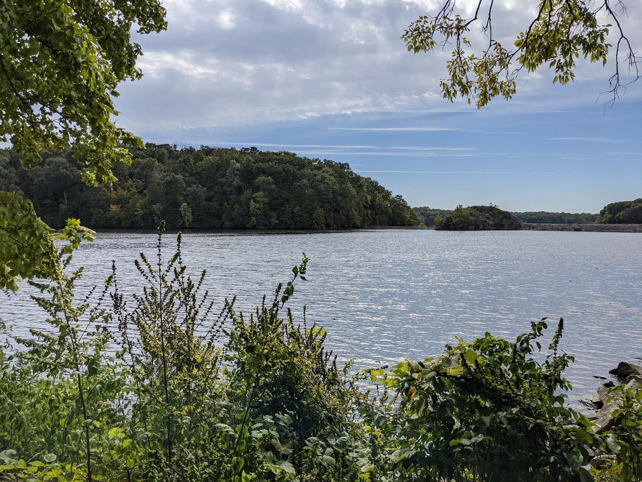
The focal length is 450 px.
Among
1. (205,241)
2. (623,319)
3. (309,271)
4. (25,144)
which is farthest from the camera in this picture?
(205,241)

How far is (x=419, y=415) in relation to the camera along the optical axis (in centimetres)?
277

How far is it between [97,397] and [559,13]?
8.55 metres

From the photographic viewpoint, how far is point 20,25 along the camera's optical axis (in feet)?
10.3

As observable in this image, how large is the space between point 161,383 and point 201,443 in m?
1.00

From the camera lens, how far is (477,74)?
27.8ft

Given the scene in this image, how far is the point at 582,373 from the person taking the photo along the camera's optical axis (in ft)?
37.3

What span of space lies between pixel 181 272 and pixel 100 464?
1.45m

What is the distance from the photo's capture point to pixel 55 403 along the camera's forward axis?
15.0ft

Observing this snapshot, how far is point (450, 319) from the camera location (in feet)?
55.6

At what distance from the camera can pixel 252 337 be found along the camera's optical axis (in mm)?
3646

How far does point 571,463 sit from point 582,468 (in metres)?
0.13

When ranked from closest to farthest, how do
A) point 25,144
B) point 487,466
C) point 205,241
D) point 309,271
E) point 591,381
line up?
point 487,466, point 25,144, point 591,381, point 309,271, point 205,241

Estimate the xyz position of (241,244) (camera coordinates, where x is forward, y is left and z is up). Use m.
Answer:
(54.53, 9.58, -0.46)

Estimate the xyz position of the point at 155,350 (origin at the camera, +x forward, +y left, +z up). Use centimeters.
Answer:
(414, 152, -101)

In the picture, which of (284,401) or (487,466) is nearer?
(487,466)

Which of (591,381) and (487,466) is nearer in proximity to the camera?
(487,466)

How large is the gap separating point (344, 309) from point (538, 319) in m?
7.48

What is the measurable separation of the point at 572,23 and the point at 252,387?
745 cm

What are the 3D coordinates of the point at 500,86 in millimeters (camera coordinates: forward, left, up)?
(8469, -3364, 2905)

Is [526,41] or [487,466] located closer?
[487,466]

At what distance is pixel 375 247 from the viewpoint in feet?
188

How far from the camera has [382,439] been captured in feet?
12.1
